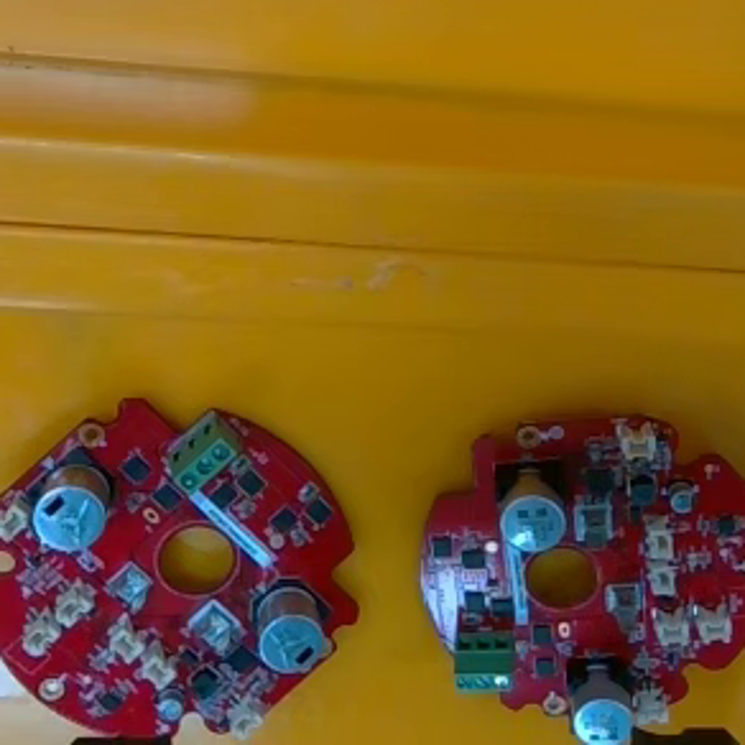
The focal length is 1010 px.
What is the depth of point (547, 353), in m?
0.252
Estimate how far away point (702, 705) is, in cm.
29.2
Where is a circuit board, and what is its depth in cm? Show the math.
Position in the image: (88, 608)
Endpoints: (43, 697), (290, 450)
Size in the image = sqrt((290 - 43)^2 + (697 - 450)^2) = 349 px
Physical size ≈ 9.0 cm
Depth = focal length * physical size / size in the image = 1010 * 9.0 / 349 = 26.0 cm
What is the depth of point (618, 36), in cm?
22.9
